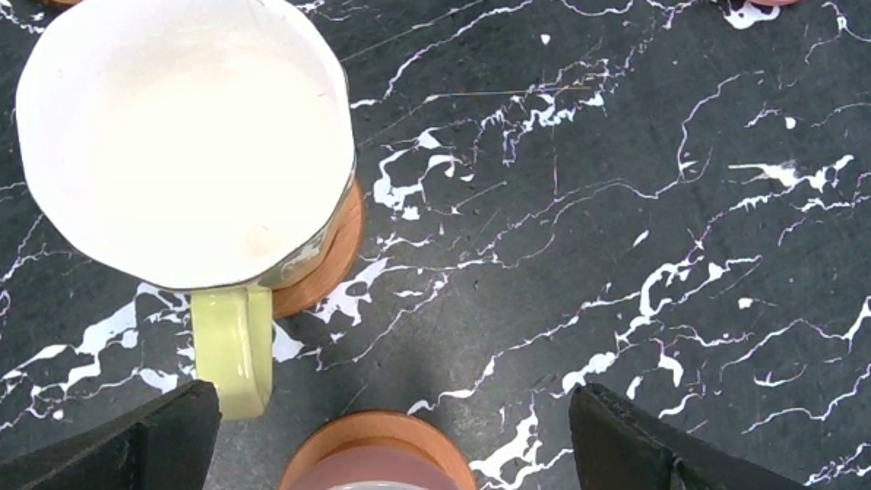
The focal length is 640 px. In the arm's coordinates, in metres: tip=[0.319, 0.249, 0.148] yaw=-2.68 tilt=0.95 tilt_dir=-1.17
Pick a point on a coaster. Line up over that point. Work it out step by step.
Coaster: at (393, 430)
Going straight down, the gripper lands at: (377, 382)
Gap right in the image ≈ 0.006 m
Gap up in the image ≈ -0.021 m
Image right, in the arm's axes = (cos(yaw), sin(yaw)) = (cos(-2.68), sin(-2.68)) = (-0.895, -0.445)
Image up, in the arm's axes = (-sin(yaw), cos(yaw)) = (0.445, -0.895)
Move = gap right × image right + gap up × image up = 0.006 × (-0.895, -0.445) + (-0.021) × (0.445, -0.895) = (-0.015, 0.016) m
New position = tip + move = (0.319, 0.249) + (-0.015, 0.016) = (0.304, 0.265) m
Length of the move = √((-0.015)² + 0.016²) = 0.022 m
Lined up before the move (within 0.02 m)? 0.022 ≥ 0.02, so no
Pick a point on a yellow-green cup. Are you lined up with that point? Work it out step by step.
Yellow-green cup: at (123, 40)
Going straight down, the gripper lands at: (377, 382)
Gap right in the image ≈ -0.068 m
Gap up in the image ≈ 0.090 m
Image right, in the arm's axes = (cos(yaw), sin(yaw)) = (cos(-2.68), sin(-2.68)) = (-0.895, -0.445)
Image up, in the arm's axes = (-sin(yaw), cos(yaw)) = (0.445, -0.895)
Move = gap right × image right + gap up × image up = -0.068 × (-0.895, -0.445) + 0.090 × (0.445, -0.895) = (0.101, -0.050) m
New position = tip + move = (0.319, 0.249) + (0.101, -0.050) = (0.420, 0.199) m
Length of the move = √(0.101² + (-0.050)²) = 0.113 m
Lined up (within 0.02 m)? 0.113 ≥ 0.02, so no
